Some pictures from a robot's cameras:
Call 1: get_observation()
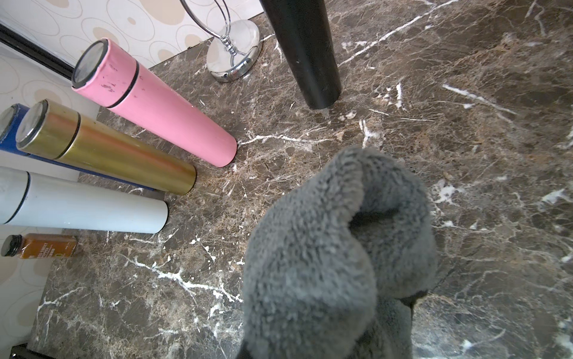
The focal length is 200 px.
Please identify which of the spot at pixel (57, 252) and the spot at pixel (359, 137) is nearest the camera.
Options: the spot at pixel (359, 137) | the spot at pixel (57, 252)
the spot at pixel (359, 137)
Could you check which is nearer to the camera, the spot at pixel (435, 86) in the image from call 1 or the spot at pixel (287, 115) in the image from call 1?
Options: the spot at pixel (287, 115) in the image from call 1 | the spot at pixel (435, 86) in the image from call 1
the spot at pixel (435, 86) in the image from call 1
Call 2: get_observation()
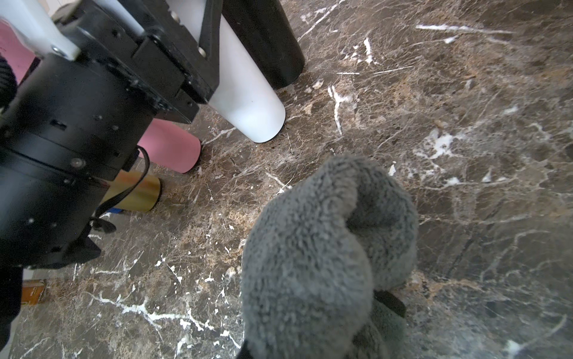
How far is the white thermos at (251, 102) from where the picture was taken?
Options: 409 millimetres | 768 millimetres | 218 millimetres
218 millimetres
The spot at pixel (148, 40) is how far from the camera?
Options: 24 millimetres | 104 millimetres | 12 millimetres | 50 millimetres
104 millimetres
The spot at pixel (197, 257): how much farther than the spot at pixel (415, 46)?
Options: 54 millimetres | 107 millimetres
54 millimetres
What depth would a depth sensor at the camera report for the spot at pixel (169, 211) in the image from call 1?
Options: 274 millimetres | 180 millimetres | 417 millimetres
417 millimetres
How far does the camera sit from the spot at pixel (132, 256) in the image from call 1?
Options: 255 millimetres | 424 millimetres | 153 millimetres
424 millimetres
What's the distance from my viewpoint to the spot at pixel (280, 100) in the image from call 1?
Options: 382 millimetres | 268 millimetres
382 millimetres
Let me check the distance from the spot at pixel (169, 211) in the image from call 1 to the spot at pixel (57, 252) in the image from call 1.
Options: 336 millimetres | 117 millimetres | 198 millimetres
336 millimetres
